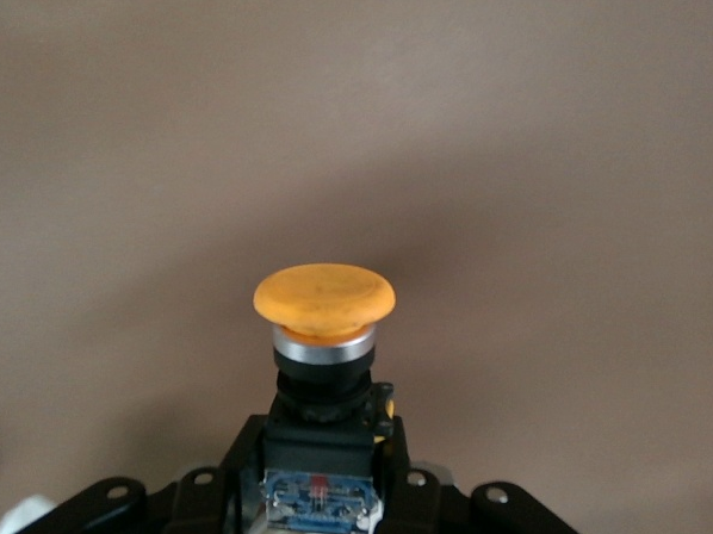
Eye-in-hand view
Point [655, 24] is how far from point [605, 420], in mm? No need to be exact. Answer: about 374 millimeters
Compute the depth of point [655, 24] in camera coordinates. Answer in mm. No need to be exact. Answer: about 373 millimeters
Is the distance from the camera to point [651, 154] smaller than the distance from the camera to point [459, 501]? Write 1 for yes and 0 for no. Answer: 0
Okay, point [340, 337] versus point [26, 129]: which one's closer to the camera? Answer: point [340, 337]
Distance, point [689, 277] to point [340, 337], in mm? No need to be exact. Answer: about 436 millimeters
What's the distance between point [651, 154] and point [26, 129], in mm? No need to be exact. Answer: about 572 millimeters
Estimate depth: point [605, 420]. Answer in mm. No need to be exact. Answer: about 479 millimeters
